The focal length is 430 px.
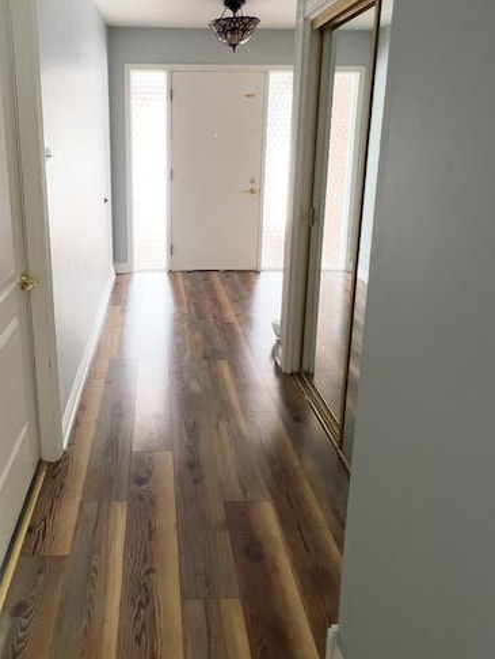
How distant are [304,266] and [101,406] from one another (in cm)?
141

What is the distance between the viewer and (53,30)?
158 cm

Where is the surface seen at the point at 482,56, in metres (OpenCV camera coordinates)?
(0.36, -0.42, 0.66)

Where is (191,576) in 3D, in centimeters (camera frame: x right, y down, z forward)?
(-21, 80, 169)

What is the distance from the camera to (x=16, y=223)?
1484 millimetres

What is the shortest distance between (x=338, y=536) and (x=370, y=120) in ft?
5.56

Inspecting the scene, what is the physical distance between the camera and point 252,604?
1646 mm

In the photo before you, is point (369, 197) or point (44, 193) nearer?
point (44, 193)

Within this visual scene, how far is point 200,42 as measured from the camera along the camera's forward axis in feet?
12.1

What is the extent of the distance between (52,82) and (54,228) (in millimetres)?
662

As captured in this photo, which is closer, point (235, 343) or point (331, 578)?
point (331, 578)

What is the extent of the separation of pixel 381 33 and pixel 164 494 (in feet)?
7.17

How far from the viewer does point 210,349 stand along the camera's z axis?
3153 mm

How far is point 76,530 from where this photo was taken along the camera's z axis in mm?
1771

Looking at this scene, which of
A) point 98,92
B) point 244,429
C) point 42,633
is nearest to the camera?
point 42,633

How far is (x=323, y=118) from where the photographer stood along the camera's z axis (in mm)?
2303

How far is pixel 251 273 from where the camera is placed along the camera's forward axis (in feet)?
15.5

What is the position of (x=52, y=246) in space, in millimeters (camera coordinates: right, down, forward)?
(-851, -364, 1743)

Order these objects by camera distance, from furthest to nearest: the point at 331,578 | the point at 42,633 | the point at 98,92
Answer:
the point at 98,92
the point at 331,578
the point at 42,633

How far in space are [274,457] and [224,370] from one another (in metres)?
0.77

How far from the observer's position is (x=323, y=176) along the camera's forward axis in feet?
8.02

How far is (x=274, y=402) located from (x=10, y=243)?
1.73 meters

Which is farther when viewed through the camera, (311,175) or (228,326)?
(228,326)
